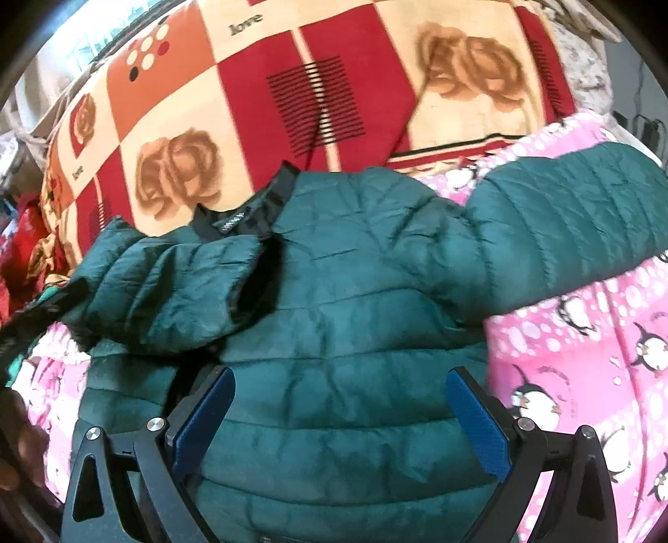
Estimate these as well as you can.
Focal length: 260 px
**Question:** So how far away from us is point (x=147, y=163) in this picture? I need it in millimetres.
**Answer:** 315 mm

**Question:** Who is nearer to the camera, point (x=358, y=127) or point (x=310, y=488)?
**Answer:** point (x=310, y=488)

**Question:** So how far away from us is point (x=152, y=288) in this picture? I need it in millimetres.
**Answer:** 203 mm

**Question:** I'm checking: point (x=355, y=149) further than 140 mm from the camera? True or false?
**Answer:** true

**Question:** I need to know which of point (x=494, y=467) and point (x=360, y=278) is farther from the camera.
**Answer:** point (x=360, y=278)

**Question:** Distance between point (x=358, y=127) and point (x=355, y=149) please
I need it in millimetres.
**Answer:** 33 mm

